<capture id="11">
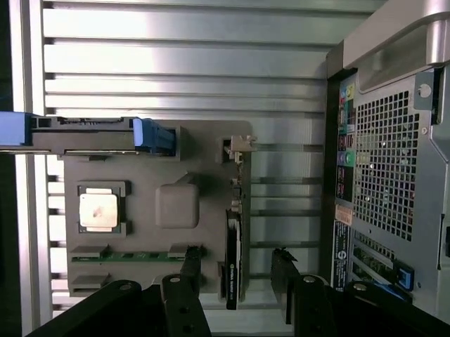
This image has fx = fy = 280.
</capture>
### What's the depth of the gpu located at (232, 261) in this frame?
0.257 m

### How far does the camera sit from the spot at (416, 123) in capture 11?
0.194 m

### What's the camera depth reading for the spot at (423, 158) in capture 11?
0.185 m

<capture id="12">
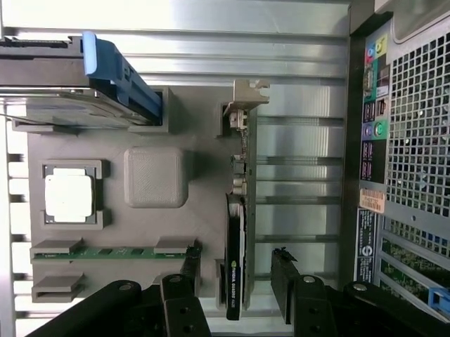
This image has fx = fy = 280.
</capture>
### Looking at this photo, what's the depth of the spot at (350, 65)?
0.254 m

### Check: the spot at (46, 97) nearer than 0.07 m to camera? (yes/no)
no

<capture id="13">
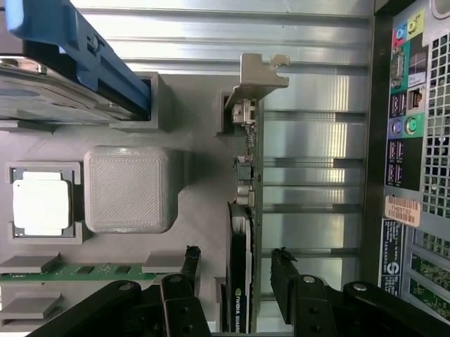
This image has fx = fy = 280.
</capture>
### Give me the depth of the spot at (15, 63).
0.078 m

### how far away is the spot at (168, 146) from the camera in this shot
0.226 m

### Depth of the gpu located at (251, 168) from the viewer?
0.159 m

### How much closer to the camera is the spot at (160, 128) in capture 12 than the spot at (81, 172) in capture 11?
0.093 m

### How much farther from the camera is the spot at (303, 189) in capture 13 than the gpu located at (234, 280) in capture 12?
0.038 m

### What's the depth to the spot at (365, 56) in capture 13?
0.231 m

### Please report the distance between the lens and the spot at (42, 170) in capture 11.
0.323 m

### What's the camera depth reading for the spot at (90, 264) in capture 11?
0.302 m

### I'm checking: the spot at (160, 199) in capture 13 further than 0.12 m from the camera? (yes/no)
no

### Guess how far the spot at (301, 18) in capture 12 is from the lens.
0.266 m

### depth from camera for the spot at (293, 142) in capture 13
0.235 m

